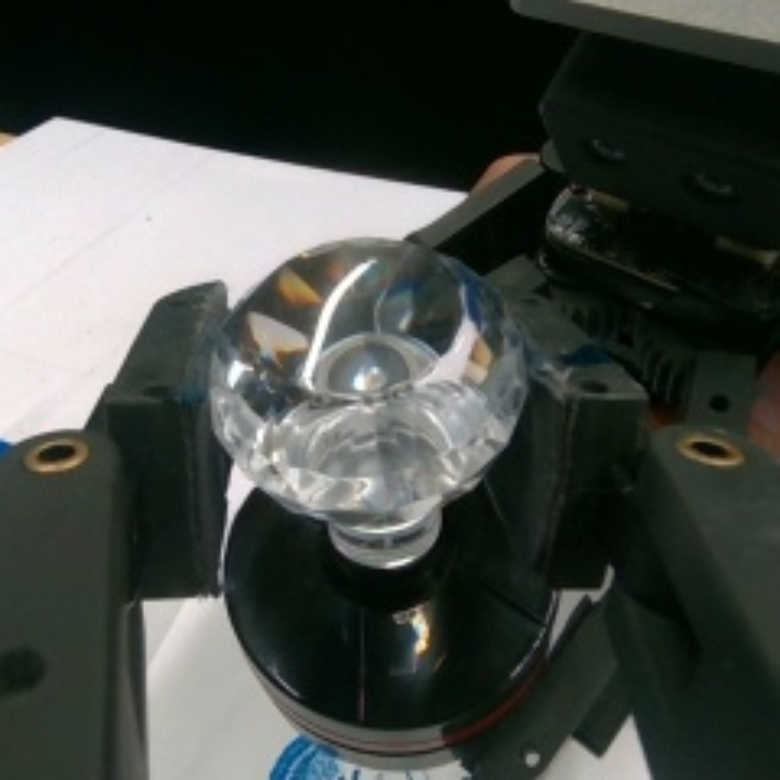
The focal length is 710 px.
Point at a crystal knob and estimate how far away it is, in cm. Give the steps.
Pixel: (365, 355)
Edge pixels: (280, 500), (453, 260)
Size in the image = √((453 - 280)² + (500 - 260)²) = 296 px
Actual size ≈ 3.9 cm
Distance = focal length · actual size / size in the image = 710 · 3.9 / 296 = 9.4 cm
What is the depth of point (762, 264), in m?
0.13
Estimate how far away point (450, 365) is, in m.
0.09
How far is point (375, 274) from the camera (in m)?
0.10
